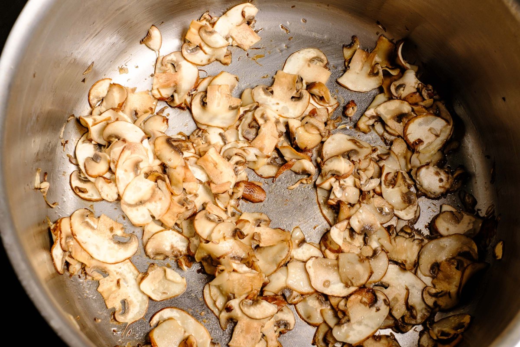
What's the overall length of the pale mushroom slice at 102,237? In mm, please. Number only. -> 41
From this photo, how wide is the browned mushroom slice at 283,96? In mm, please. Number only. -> 35
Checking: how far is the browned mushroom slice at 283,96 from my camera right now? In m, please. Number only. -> 0.306
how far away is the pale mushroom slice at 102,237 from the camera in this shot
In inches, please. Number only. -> 10.9
